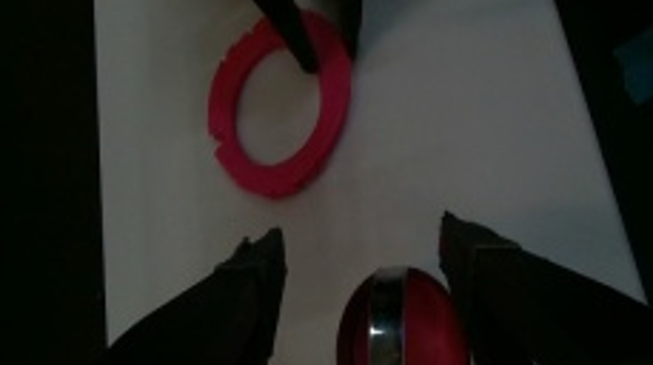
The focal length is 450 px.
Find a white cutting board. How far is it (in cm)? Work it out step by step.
Location: (466, 101)
Edges: (103, 208), (610, 186)
Span in pixels = √((610 − 103)² + (208 − 186)²) = 507 px
True span ≈ 28.3 cm
Depth = focal length × true span / span in pixels = 450 × 28.3 / 507 = 25.1 cm
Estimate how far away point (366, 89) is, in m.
0.25
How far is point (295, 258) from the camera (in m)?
0.24
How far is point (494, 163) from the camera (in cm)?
22.0
